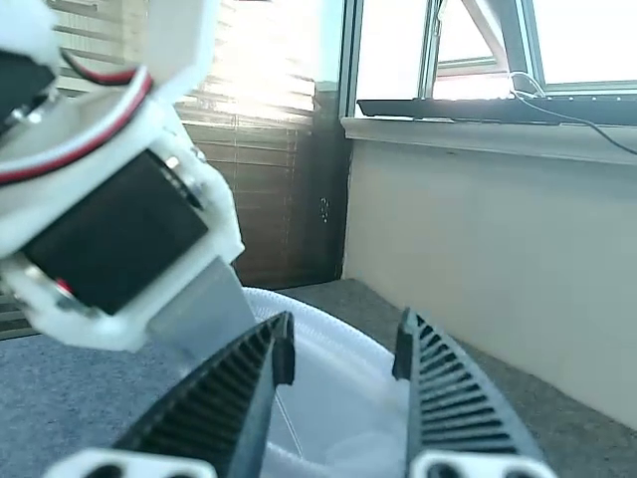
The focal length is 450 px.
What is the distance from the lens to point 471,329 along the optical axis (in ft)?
1.820

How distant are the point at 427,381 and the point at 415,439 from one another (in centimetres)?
1.7

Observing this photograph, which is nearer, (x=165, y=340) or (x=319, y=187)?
(x=165, y=340)

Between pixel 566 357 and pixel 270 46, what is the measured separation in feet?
1.762

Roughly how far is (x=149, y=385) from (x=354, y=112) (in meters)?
0.480

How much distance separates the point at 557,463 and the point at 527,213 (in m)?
0.238

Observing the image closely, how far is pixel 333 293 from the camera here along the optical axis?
0.698m

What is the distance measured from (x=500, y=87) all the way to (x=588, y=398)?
794 millimetres

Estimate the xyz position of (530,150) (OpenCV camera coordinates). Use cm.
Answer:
(19.6, -8.6, 43.9)

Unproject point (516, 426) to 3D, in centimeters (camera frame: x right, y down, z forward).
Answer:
(3.5, 3.5, 8.4)

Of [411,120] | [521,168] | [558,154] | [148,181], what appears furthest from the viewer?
[411,120]

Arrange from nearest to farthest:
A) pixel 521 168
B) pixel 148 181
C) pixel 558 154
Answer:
pixel 148 181 < pixel 558 154 < pixel 521 168

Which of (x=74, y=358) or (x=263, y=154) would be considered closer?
(x=74, y=358)

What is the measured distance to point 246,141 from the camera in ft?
2.103

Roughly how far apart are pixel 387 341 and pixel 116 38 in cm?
49.3

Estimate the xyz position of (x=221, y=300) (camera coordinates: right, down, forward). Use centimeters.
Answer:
(-2.8, 1.6, 11.7)

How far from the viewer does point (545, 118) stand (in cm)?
41.4

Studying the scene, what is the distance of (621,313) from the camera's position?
41.3 cm

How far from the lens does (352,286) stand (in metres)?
0.736

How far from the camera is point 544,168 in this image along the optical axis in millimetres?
453

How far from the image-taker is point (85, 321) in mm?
95

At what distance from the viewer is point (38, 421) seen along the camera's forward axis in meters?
0.366

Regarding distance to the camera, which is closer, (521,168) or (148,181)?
(148,181)
